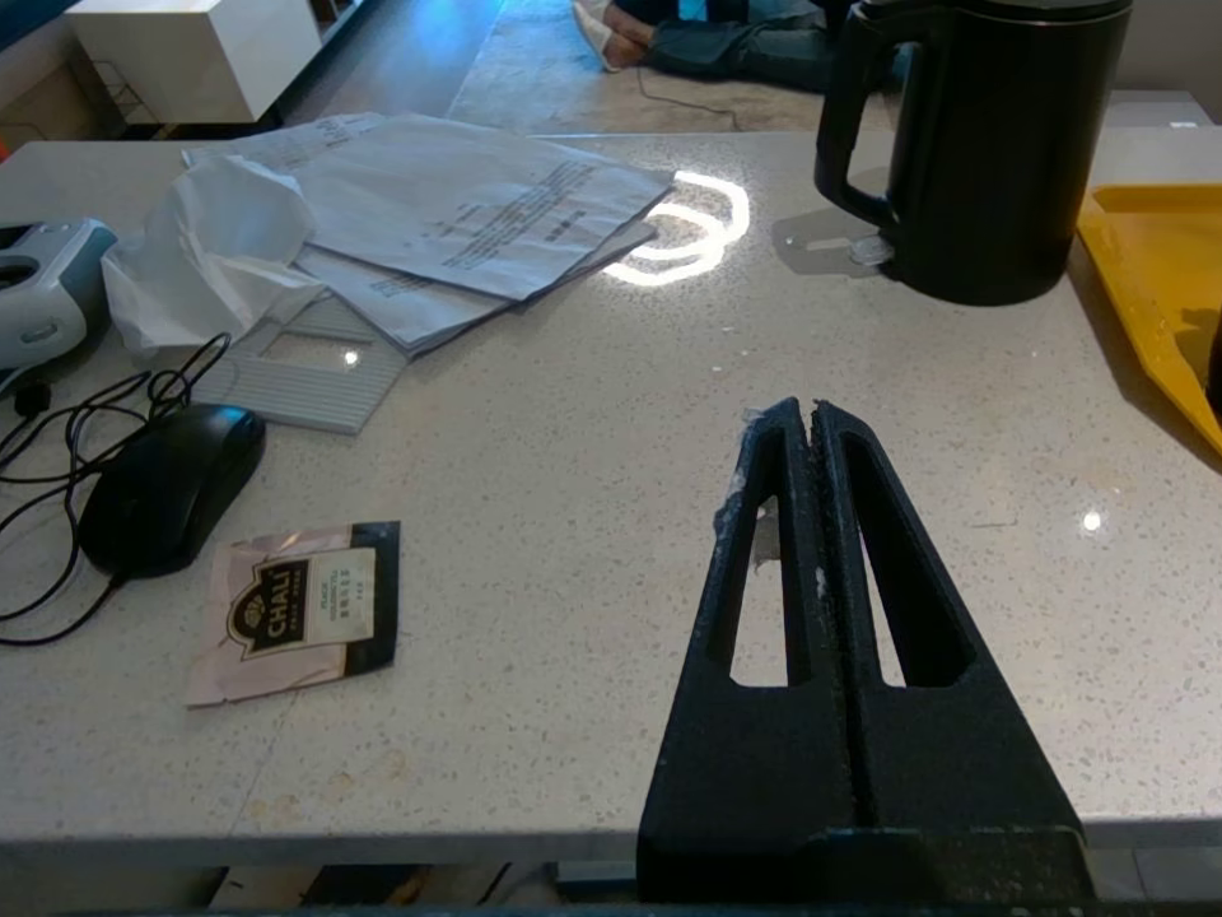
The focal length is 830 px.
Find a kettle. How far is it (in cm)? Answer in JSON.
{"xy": [1015, 59], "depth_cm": 45.1}
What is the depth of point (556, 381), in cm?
51.0
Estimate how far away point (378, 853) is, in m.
0.341
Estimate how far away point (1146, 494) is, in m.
0.445
